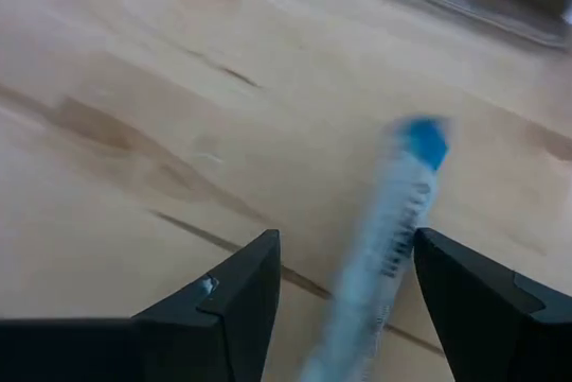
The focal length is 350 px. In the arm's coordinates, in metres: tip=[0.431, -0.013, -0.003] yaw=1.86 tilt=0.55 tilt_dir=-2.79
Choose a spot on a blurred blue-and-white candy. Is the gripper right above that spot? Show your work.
Blurred blue-and-white candy: at (395, 228)
Where the gripper would land: (359, 248)
Error right in the image ≈ 0.011 m
Error up in the image ≈ 0.007 m
Image right, in the arm's axes = (cos(yaw), sin(yaw)) = (cos(1.86), sin(1.86)) = (-0.285, 0.958)
Image up, in the arm's axes = (-sin(yaw), cos(yaw)) = (-0.958, -0.285)
Move = error right × image right + error up × image up = 0.011 × (-0.285, 0.958) + 0.007 × (-0.958, -0.285) = (-0.010, 0.009) m
New position = tip + move = (0.431, -0.013) + (-0.010, 0.009) = (0.421, -0.004) m
Length of the move = √((-0.010)² + 0.009²) = 0.013 m
Lined up (within 0.02 m)? 0.013 < 0.02, so yes
